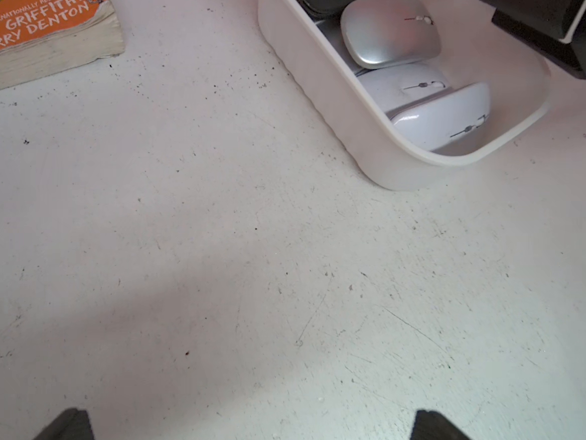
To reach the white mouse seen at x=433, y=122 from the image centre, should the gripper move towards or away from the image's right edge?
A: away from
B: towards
B
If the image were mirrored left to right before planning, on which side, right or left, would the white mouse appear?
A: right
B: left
B
